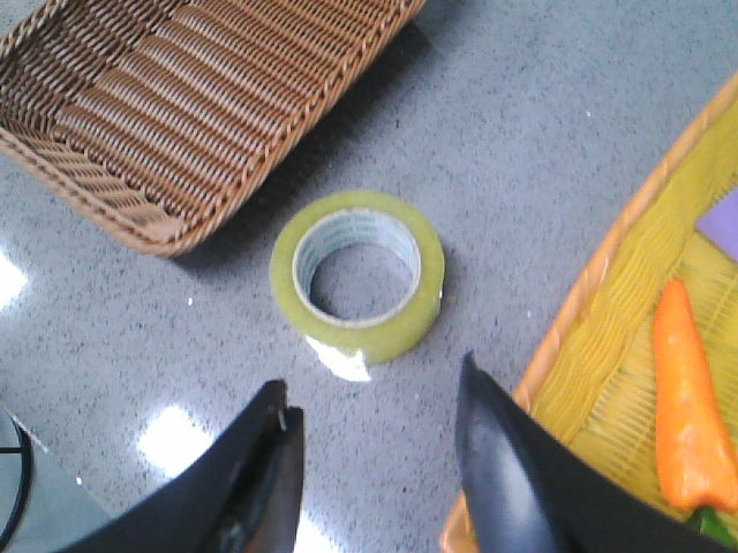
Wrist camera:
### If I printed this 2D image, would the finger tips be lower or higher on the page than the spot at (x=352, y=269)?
lower

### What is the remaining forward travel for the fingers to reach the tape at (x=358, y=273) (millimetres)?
roughly 282 mm

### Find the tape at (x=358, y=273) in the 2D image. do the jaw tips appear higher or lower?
lower

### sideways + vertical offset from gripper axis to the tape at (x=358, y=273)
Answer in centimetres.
left 1.0 cm; down 8.0 cm

